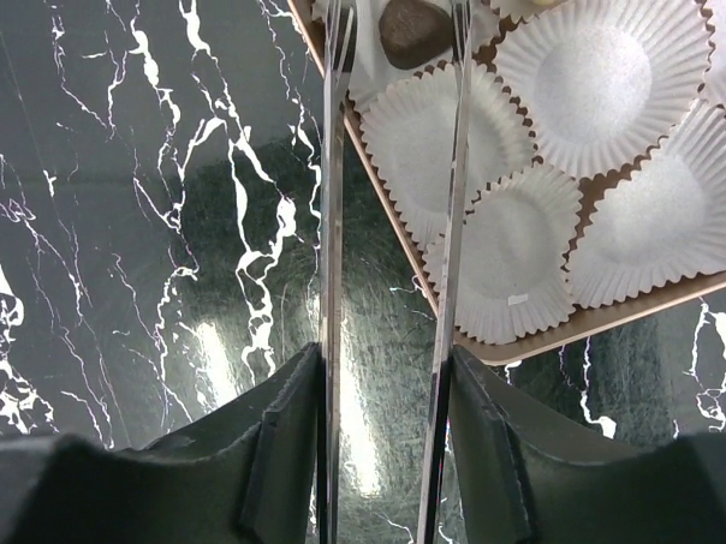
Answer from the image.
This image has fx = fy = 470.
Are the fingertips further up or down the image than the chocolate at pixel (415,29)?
down

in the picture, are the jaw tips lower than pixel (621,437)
no

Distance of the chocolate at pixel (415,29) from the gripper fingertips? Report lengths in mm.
147

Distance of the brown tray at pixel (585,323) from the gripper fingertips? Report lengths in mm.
94

